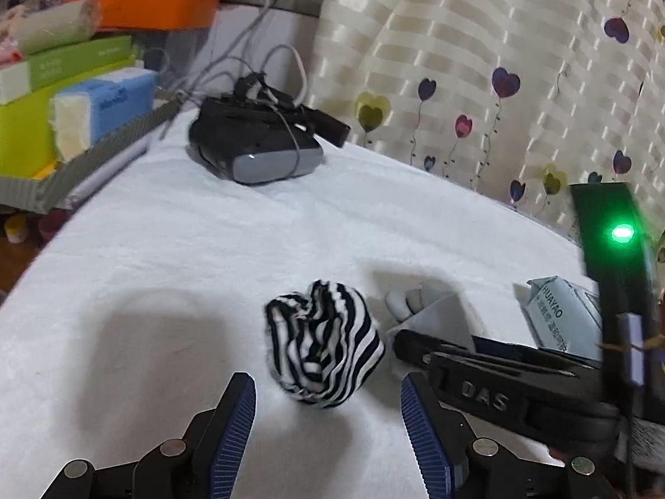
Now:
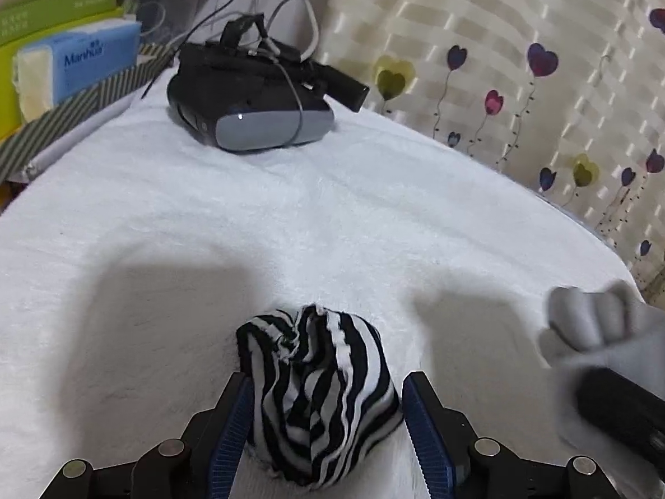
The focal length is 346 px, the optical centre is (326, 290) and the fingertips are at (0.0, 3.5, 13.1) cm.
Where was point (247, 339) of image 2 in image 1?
[272, 313]
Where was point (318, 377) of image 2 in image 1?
[325, 325]
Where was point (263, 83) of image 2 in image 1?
[268, 128]
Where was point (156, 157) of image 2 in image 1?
[186, 189]
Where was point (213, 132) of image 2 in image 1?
[230, 168]
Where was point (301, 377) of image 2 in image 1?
[313, 329]
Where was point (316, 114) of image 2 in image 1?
[309, 151]
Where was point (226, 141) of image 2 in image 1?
[241, 176]
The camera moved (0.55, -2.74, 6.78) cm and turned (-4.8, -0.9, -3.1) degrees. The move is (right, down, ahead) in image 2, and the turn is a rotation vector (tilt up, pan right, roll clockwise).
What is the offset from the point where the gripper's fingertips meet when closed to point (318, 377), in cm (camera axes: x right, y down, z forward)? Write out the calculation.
Same point in image 1: (325, 325)
Lens distortion: small
With the camera's turn undone = (325, 325) rotated by (4.8, 0.9, 3.1) degrees = (329, 296)
Shift in y = 296 − 377 = -81 px
Pixels from centre = 296 − 290 = 6 px
Depth = (focal length × move down − pixels from centre × move ahead) ÷ shift = (346 × (-2.74) − 6 × 6.78) ÷ (-81) = (-948.04 − 40.68) ÷ (-81) = -988.72 ÷ (-81) = 12.2 cm
Right of the camera = (x − centre x) × depth ÷ focal length = (318 − 326) × 12.2 ÷ 346 = -0.3 cm
Down from the camera = (y − centre y) × depth ÷ focal length = (377 − 290) × 12.2 ÷ 346 = 3.1 cm
From the fingertips = (right, down, depth) − fingertips = (-0.3, 3.1, 12.2) − (0.0, 3.5, 13.1) = (-0.3, -0.4, -0.9) cm
Between the fingers? yes
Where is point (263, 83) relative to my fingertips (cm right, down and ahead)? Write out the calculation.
Same point in image 1: (268, 128)
Lens distortion: too large to triangulate
Estimated depth ≈ 22.4 cm
Right of the camera ≈ -4.7 cm
Down from the camera ≈ -15.6 cm
From the fingertips = (right, down, depth) − fingertips = (-4.7, -15.6, 22.4) − (0.0, 3.5, 13.1) = (-4.7, -19.1, 9.3) cm
Between the fingers? no
